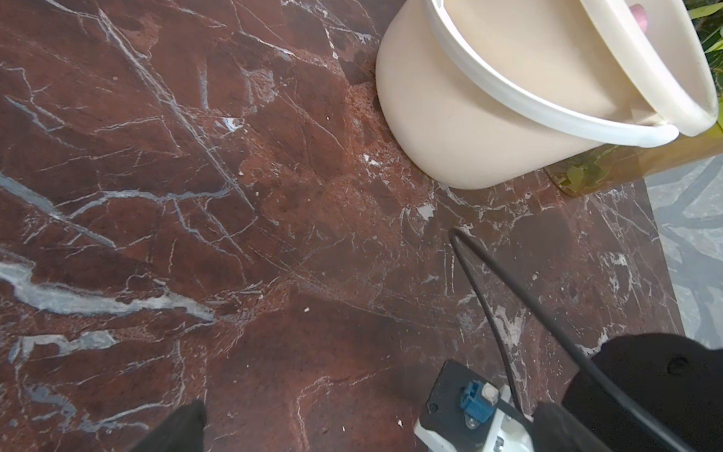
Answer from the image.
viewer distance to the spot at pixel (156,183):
20.6 cm
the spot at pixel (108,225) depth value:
18.8 cm
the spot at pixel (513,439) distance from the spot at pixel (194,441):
15.9 cm
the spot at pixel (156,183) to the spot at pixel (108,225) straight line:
3.2 cm
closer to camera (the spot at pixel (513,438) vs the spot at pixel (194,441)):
the spot at pixel (194,441)
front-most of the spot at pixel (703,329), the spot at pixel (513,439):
the spot at pixel (513,439)
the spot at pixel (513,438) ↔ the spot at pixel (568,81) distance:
18.1 cm
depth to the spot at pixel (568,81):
20.2 cm
